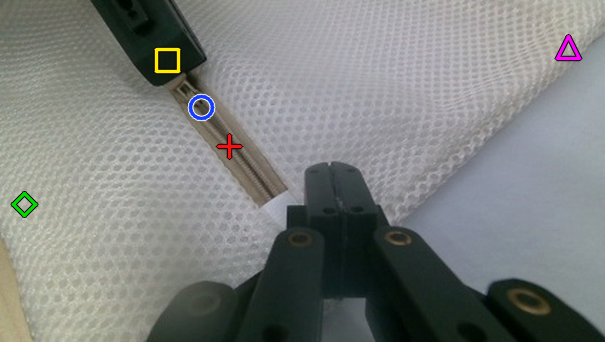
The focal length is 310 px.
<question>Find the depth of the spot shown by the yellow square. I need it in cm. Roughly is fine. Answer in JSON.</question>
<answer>{"answer_cm": 11}</answer>
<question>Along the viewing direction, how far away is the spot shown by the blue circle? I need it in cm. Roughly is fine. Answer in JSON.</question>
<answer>{"answer_cm": 12}</answer>
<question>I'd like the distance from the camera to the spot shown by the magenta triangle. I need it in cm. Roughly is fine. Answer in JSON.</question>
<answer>{"answer_cm": 15}</answer>
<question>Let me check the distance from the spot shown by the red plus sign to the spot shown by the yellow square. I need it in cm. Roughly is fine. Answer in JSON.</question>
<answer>{"answer_cm": 4}</answer>
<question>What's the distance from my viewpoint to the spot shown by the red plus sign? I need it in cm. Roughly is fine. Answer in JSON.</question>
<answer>{"answer_cm": 11}</answer>
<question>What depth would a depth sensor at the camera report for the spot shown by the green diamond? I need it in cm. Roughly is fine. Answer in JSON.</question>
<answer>{"answer_cm": 10}</answer>
